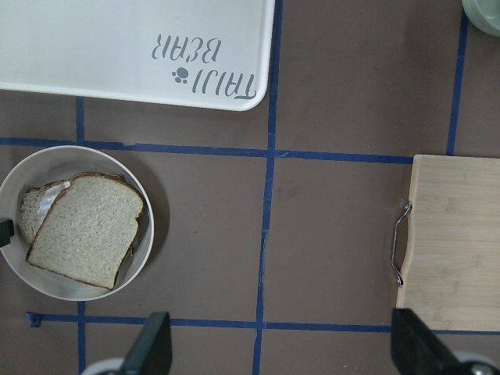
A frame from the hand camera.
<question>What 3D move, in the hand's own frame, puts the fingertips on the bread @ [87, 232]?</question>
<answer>21.2 cm left; 2.8 cm down; 27.9 cm forward</answer>
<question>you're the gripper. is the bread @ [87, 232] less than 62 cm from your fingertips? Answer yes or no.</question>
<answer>yes</answer>
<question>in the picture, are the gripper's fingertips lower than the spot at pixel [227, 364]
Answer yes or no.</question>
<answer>no</answer>
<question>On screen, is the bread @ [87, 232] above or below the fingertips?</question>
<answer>above</answer>
